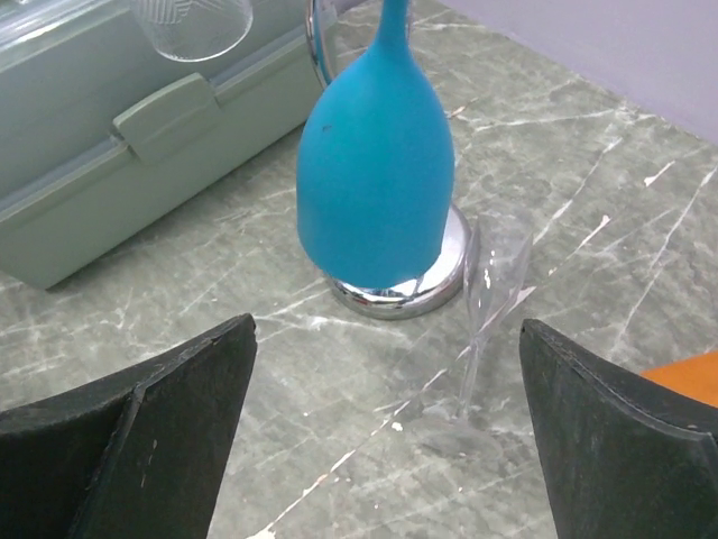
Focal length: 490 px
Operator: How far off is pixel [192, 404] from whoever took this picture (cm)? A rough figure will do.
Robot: 11 cm.
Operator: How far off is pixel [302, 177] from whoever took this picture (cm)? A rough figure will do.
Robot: 24 cm.
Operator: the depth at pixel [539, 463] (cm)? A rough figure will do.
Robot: 36 cm.
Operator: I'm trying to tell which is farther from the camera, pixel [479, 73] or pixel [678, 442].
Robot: Pixel [479, 73].
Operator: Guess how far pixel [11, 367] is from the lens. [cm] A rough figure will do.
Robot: 48 cm.
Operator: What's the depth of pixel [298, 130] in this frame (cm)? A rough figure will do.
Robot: 60 cm.
